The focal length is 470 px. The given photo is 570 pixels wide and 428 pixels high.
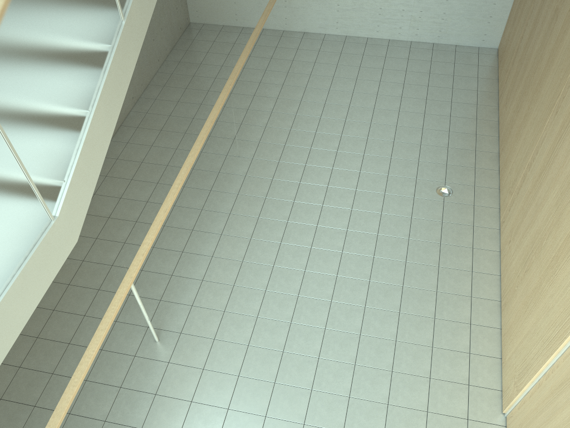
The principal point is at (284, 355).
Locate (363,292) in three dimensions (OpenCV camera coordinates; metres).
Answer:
(0.75, -0.60, 4.55)

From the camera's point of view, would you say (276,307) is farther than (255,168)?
No

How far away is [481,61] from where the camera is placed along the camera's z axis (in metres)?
6.67

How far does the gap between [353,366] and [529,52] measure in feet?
13.2

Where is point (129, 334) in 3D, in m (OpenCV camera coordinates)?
(-1.43, -0.20, 4.37)

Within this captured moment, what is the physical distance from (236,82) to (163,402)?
4912 millimetres

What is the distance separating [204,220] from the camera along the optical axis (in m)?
5.13

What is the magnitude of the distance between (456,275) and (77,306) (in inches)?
145

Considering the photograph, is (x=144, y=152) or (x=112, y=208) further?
(x=144, y=152)

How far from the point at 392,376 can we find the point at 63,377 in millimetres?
2869

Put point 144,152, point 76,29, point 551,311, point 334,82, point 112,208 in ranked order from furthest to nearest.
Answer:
1. point 334,82
2. point 144,152
3. point 112,208
4. point 551,311
5. point 76,29

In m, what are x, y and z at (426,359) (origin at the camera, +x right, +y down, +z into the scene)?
(1.24, 0.04, 4.15)

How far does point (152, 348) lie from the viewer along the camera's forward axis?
4.28 meters

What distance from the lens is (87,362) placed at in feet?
10.5

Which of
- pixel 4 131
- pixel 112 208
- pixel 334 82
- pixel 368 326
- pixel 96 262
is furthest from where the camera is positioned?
pixel 334 82

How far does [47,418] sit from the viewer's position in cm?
394

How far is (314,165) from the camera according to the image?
557 cm

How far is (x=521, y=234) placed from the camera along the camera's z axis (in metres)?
4.19

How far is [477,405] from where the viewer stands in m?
3.91

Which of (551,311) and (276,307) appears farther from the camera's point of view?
(276,307)

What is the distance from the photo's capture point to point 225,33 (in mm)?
7267

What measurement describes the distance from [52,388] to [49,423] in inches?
48.7

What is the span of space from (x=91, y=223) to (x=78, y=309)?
119 centimetres
